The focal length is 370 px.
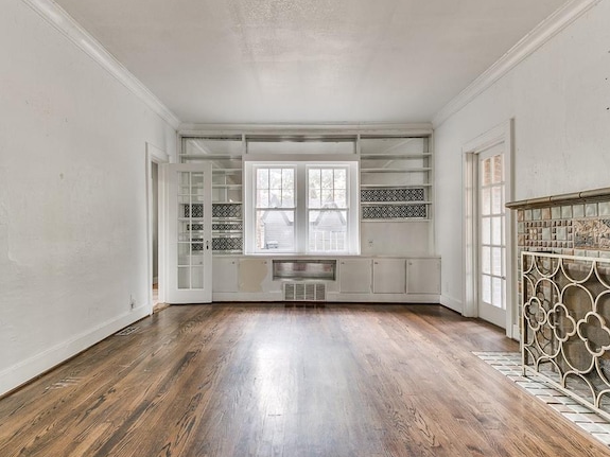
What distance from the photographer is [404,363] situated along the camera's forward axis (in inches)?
117

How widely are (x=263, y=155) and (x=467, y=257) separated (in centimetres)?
325

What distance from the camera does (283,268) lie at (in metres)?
5.69

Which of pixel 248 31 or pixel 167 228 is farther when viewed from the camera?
pixel 167 228

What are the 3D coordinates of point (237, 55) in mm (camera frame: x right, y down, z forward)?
(-645, -1638, 3461)

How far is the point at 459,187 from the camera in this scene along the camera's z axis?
481 centimetres

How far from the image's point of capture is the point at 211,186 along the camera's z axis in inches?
212

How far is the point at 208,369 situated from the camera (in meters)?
2.79

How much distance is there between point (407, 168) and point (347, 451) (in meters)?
4.77

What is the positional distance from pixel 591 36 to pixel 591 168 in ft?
3.05

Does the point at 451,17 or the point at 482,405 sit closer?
the point at 482,405

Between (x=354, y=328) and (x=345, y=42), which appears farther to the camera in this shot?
(x=354, y=328)

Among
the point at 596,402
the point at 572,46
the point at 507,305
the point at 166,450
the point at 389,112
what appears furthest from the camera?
the point at 389,112

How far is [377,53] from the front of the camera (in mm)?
3463

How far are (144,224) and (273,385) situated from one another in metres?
2.84

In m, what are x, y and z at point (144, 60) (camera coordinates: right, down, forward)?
(-1.57, -1.64, 3.57)

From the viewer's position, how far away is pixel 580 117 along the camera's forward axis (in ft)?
8.96

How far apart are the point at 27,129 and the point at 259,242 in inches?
145

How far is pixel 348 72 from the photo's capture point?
3.89 m

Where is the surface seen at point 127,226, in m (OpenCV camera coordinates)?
(-1.95, -0.02, 4.02)

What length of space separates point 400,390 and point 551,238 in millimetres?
1599

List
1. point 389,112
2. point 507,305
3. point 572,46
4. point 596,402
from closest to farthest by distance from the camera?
point 596,402, point 572,46, point 507,305, point 389,112

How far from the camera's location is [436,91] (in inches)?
177
